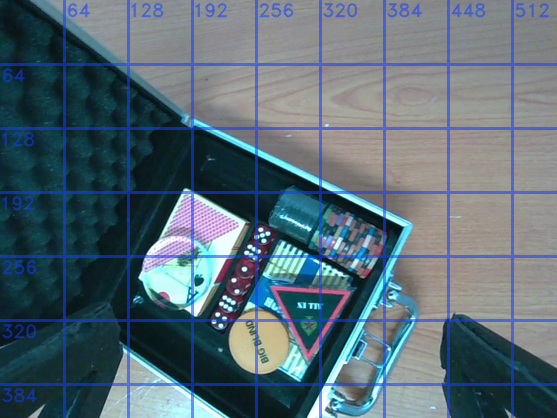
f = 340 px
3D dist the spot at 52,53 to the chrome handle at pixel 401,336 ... 29.9 centimeters
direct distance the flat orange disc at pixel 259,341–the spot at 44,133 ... 20.4 centimeters
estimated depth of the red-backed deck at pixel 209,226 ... 28.8 centimeters
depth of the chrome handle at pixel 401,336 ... 26.9 centimeters
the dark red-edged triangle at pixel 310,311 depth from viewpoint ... 25.6 centimeters
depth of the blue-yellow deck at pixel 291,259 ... 27.3 centimeters
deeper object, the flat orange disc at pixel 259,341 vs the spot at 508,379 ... the flat orange disc at pixel 259,341
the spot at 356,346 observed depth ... 26.1 centimeters
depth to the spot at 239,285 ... 28.8 centimeters
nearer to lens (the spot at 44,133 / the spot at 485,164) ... the spot at 44,133
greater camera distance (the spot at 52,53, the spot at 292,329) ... the spot at 292,329
